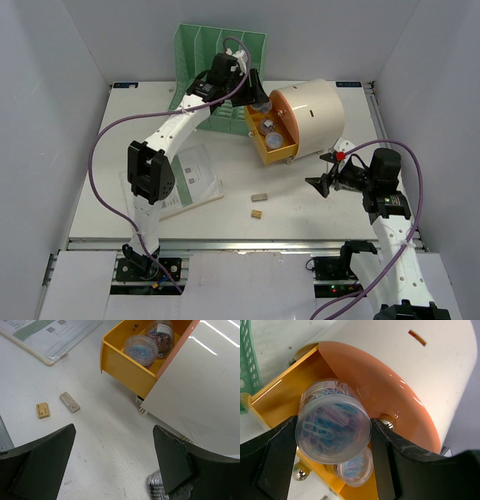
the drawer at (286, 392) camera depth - 9.5 inches
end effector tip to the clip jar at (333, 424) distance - 0.7 inches
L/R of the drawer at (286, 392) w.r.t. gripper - left
